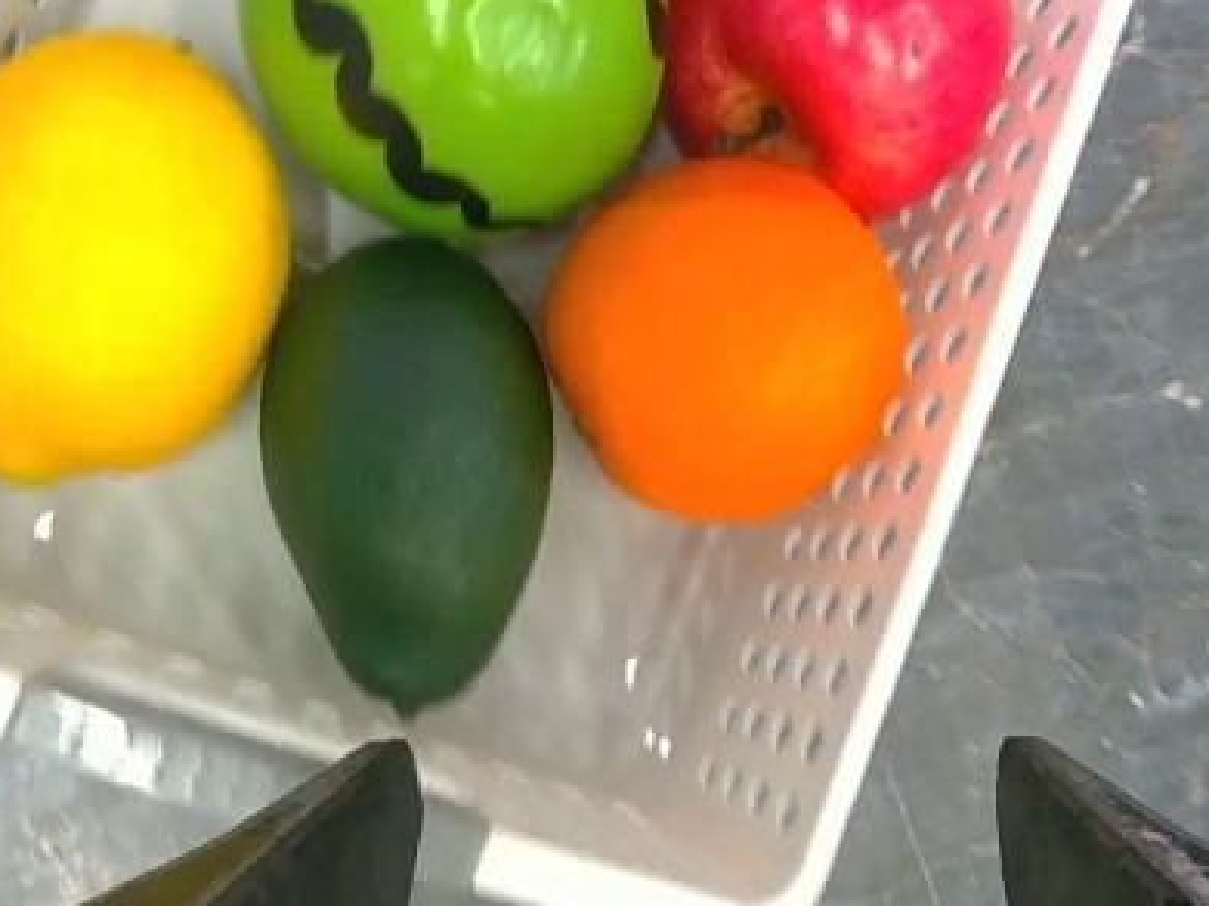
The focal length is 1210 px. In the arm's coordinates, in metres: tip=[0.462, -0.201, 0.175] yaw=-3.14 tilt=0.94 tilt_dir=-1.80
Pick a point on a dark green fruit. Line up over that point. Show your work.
Dark green fruit: pixel (403, 384)
Spot straight below the gripper: (518, 699)
Error right in the image ≈ -0.031 m
Error up in the image ≈ 0.065 m
Image right, in the arm's axes = (cos(yaw), sin(yaw)) = (cos(-3.14), sin(-3.14)) = (-1.000, -0.002)
Image up, in the arm's axes = (-sin(yaw), cos(yaw)) = (0.002, -1.000)
Move = error right * image right + error up * image up = -0.031 * (-1.000, -0.002) + 0.065 * (0.002, -1.000) = (0.031, -0.065) m
New position = tip + move = (0.462, -0.201) + (0.031, -0.065) = (0.493, -0.266) m
Distance to move = sqrt(0.031^2 + (-0.065)^2) = 0.072 m
Lined up to begin with (within 0.02 m)? 0.072 >= 0.02, so no
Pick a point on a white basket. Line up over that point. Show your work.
White basket: pixel (657, 749)
Spot straight below the gripper: (518, 699)
Error right in the image ≈ 0.034 m
Error up in the image ≈ -0.014 m
Image right, in the arm's axes = (cos(yaw), sin(yaw)) = (cos(-3.14), sin(-3.14)) = (-1.000, -0.002)
Image up, in the arm's axes = (-sin(yaw), cos(yaw)) = (0.002, -1.000)
Move = error right * image right + error up * image up = 0.034 * (-1.000, -0.002) + (-0.014) * (0.002, -1.000) = (-0.034, 0.014) m
New position = tip + move = (0.462, -0.201) + (-0.034, 0.014) = (0.428, -0.187) m
Distance to move = sqrt((-0.034)^2 + 0.014^2) = 0.037 m
Lined up to begin with (within 0.02 m)? 0.037 >= 0.02, so no
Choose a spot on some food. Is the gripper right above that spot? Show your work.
Food: pixel (88, 267)
Spot straight below the gripper: (518, 699)
Error right in the image ≈ -0.085 m
Error up in the image ≈ 0.081 m
Image right, in the arm's axes = (cos(yaw), sin(yaw)) = (cos(-3.14), sin(-3.14)) = (-1.000, -0.002)
Image up, in the arm's axes = (-sin(yaw), cos(yaw)) = (0.002, -1.000)
Move = error right * image right + error up * image up = -0.085 * (-1.000, -0.002) + 0.081 * (0.002, -1.000) = (0.085, -0.081) m
New position = tip + move = (0.462, -0.201) + (0.085, -0.081) = (0.547, -0.282) m
Distance to move = sqrt(0.085^2 + (-0.081)^2) = 0.117 m
Lined up (within 0.02 m)? 0.117 >= 0.02, so no
